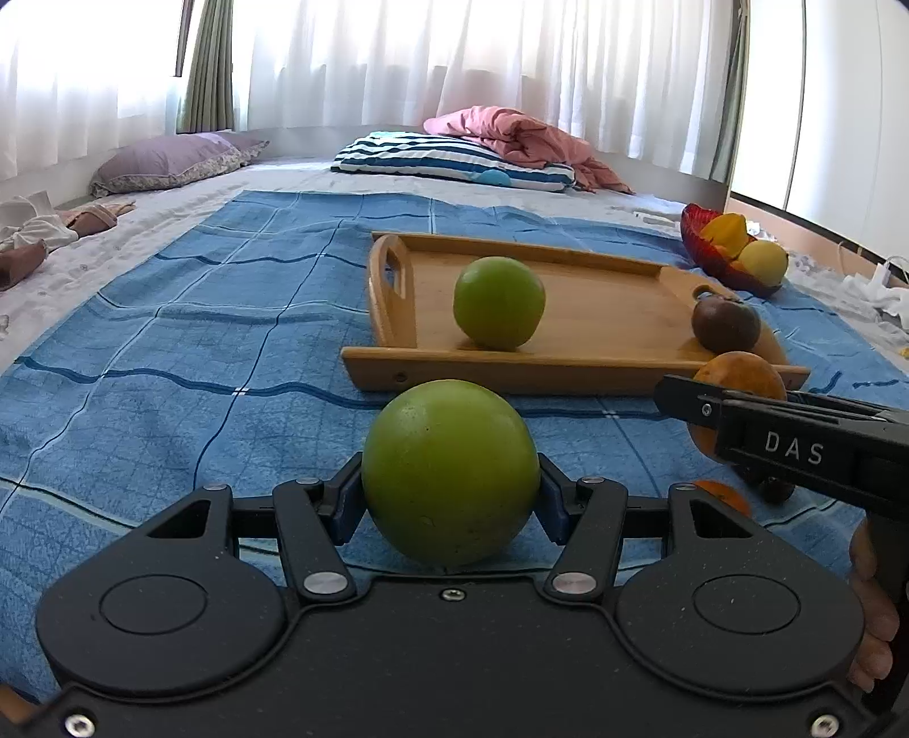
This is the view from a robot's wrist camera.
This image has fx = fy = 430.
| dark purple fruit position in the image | x=725, y=325 |
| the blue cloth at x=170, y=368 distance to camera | 22.3 centimeters |
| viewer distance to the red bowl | 57.6 centimeters |
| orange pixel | x=738, y=376 |
